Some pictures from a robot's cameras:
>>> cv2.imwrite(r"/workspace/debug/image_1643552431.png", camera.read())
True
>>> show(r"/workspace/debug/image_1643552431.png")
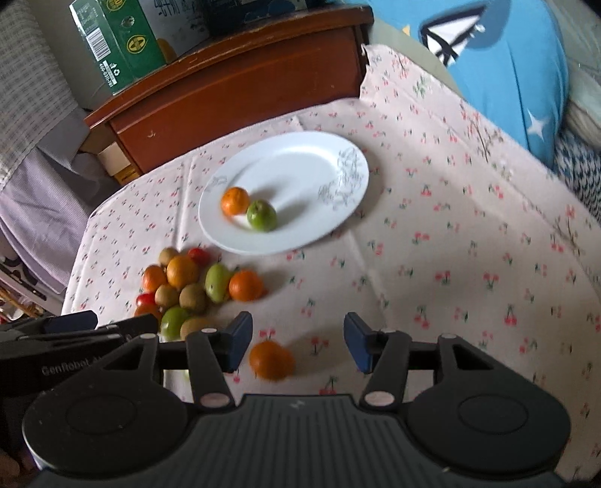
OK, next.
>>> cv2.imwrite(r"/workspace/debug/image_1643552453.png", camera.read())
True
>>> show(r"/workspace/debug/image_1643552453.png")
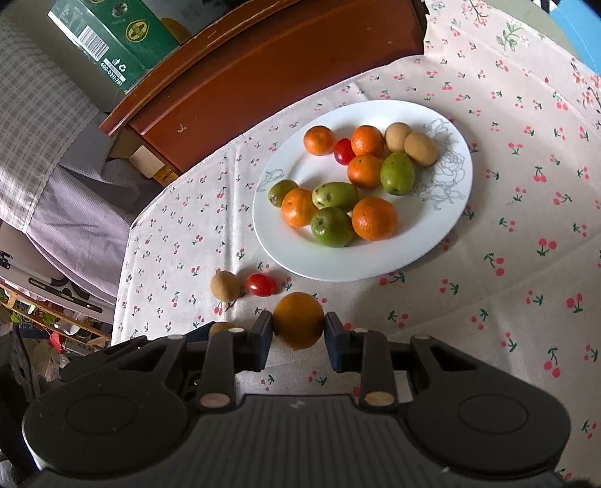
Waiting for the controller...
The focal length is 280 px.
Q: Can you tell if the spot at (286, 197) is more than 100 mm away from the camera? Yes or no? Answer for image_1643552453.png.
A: yes
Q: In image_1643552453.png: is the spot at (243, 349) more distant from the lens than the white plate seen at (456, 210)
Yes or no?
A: no
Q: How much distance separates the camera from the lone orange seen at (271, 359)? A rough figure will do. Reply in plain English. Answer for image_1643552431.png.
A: Close to 178 mm.
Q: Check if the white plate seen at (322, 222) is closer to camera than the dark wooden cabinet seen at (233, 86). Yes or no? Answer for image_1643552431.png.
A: yes
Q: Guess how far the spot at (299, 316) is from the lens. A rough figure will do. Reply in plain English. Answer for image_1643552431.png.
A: That's 223 mm.
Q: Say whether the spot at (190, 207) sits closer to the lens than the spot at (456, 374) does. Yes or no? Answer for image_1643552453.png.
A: no
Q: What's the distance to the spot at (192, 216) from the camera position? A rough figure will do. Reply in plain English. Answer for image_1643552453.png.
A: I'd say 354 mm.
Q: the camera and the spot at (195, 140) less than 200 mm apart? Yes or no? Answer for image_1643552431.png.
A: no
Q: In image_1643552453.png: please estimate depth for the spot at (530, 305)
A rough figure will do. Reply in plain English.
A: Depth: 125 mm.
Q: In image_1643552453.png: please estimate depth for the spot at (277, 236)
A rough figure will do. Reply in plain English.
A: Somewhere near 240 mm.
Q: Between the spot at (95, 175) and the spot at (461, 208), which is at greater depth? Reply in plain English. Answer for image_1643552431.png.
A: Farther: the spot at (95, 175)
